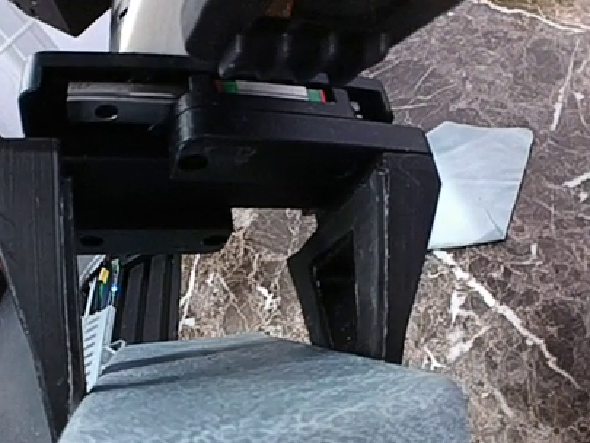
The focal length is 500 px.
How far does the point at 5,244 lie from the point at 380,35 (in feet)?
0.27

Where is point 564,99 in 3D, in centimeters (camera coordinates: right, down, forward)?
(20.0, -9.1, 32.8)

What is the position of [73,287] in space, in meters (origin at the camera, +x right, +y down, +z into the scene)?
(-0.045, 0.013, 0.095)

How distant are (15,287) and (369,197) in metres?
0.09

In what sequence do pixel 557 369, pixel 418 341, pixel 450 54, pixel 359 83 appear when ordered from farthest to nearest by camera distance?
1. pixel 450 54
2. pixel 418 341
3. pixel 557 369
4. pixel 359 83

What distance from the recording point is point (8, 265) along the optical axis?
0.09 m

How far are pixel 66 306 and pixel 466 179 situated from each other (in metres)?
0.29

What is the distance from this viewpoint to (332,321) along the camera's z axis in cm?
15.7

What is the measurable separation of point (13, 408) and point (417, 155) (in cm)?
48.0

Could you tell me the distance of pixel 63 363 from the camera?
0.09m

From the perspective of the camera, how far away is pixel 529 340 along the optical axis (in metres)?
0.23

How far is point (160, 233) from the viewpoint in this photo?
15.1 centimetres

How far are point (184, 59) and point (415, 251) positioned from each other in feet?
0.25

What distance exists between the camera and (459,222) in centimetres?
30.7

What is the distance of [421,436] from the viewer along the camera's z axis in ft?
0.23

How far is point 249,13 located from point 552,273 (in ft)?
0.79

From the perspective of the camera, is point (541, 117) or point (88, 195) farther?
point (541, 117)

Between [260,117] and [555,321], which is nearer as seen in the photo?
[260,117]

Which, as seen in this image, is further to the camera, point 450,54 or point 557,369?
point 450,54

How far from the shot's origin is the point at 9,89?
25.42 inches

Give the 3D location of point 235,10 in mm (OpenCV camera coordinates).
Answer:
(-8, -31, 70)

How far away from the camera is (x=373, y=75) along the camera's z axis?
48.9cm

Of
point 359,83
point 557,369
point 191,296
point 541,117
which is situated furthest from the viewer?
point 191,296
